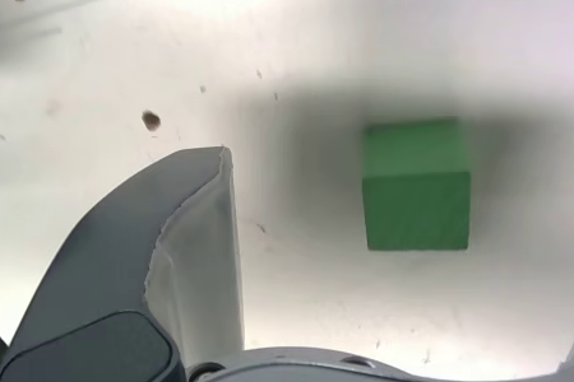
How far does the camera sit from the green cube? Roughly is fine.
0.18 meters.

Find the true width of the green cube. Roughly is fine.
0.04 meters.

